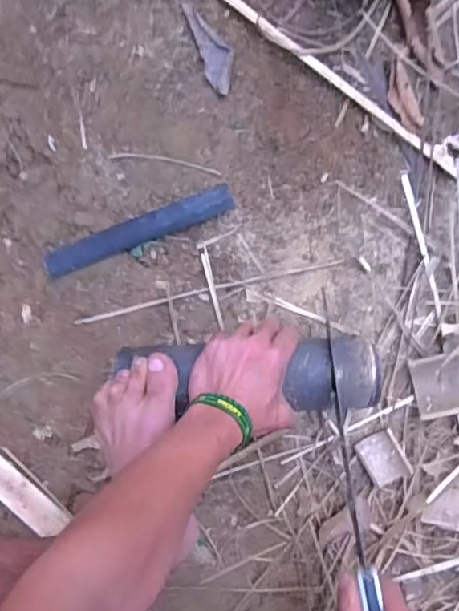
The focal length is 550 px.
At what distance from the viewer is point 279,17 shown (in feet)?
2.065

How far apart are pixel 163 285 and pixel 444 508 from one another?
16.15 inches

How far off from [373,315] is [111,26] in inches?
15.91

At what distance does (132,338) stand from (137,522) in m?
0.307

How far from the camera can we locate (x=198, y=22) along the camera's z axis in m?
0.625

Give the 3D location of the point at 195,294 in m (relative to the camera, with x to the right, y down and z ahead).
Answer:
(-0.036, -0.006, 0.632)

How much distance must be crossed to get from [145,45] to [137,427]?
1.288ft

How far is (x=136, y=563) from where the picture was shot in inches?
12.93

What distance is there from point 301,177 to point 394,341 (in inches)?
8.17

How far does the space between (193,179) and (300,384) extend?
253mm

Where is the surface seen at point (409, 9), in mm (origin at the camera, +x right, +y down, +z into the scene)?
(188, -296, 614)

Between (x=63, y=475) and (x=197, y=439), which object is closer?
(x=197, y=439)

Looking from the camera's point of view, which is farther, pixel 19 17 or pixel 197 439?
pixel 19 17

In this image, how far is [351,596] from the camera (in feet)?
1.477

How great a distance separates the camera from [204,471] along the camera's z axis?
42.7cm

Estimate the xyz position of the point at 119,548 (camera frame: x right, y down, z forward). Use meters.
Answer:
(-0.067, 0.150, 0.322)

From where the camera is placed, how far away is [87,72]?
627mm

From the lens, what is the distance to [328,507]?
2.027 feet

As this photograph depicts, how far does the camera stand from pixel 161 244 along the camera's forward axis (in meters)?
0.636

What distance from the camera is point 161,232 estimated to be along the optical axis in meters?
0.630
